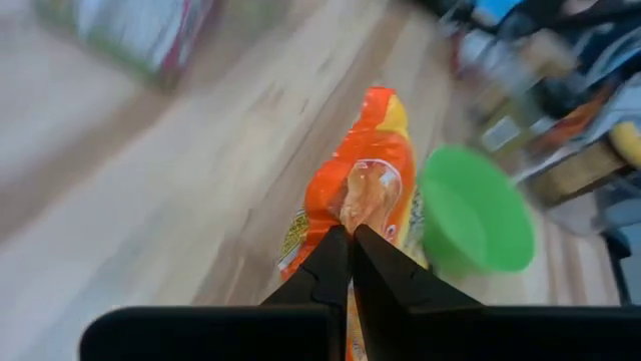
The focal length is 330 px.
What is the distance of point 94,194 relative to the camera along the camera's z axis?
19.6cm

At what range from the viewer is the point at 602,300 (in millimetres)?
357

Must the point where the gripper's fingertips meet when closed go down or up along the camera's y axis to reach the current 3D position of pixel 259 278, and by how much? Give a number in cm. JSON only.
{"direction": "down", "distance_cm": 4.3}

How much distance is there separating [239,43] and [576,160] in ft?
1.25

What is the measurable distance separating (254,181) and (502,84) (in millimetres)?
330

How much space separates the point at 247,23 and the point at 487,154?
0.981ft

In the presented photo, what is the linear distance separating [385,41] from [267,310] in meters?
0.49

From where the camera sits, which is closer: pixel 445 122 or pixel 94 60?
pixel 94 60

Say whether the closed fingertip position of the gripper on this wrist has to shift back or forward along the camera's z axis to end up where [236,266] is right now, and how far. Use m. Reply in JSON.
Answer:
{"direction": "forward", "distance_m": 0.100}

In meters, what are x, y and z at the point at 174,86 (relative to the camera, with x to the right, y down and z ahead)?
(-0.120, -0.079, 0.262)

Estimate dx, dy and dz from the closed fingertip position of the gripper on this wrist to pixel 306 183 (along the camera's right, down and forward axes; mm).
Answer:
(-23, -20, 160)

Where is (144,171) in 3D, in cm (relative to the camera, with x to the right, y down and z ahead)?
(-12.0, -0.8, 21.7)

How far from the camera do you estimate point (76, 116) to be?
0.22 m

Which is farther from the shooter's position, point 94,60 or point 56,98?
point 94,60

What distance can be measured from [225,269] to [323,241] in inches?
5.35

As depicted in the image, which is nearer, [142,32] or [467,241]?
[142,32]

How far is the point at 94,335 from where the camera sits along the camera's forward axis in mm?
35

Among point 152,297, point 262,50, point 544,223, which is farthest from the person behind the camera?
point 544,223

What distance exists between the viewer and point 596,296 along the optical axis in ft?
1.17

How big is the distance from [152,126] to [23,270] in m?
0.12

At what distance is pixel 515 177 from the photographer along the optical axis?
1.344 ft

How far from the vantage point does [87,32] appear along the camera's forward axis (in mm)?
243

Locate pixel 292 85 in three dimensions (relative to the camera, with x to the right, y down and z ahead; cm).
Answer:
(-3.0, -9.8, 32.7)

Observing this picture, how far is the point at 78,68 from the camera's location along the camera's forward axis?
23.6cm

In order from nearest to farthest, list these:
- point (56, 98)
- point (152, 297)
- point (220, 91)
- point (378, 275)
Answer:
point (378, 275) → point (152, 297) → point (56, 98) → point (220, 91)

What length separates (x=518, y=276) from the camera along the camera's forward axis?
1.046 feet

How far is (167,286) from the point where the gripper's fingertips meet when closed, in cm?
13.3
